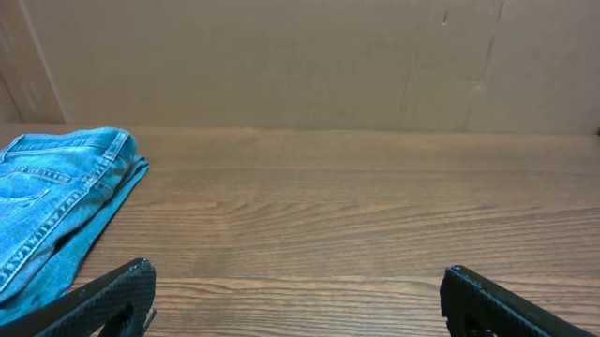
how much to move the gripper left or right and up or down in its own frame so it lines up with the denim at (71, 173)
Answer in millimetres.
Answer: Left 271 millimetres, down 90 millimetres
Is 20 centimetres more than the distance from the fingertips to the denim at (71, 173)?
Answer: No
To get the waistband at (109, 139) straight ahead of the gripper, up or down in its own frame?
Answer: Down
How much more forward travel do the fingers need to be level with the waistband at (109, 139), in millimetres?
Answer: 291 millimetres
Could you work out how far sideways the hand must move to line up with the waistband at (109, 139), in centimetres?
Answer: Left 24.4 centimetres
